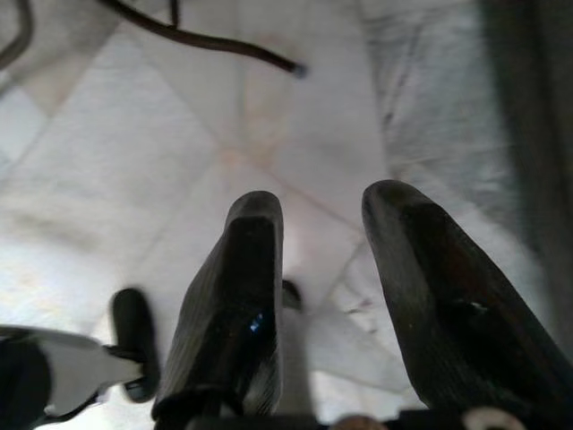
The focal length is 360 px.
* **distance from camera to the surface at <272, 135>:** 675 millimetres
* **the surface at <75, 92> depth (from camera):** 706 millimetres
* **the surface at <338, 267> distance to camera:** 644 millimetres
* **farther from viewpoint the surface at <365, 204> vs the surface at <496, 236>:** the surface at <496, 236>
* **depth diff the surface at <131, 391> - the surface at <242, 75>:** -93 millimetres
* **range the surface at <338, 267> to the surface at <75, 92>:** 609 millimetres
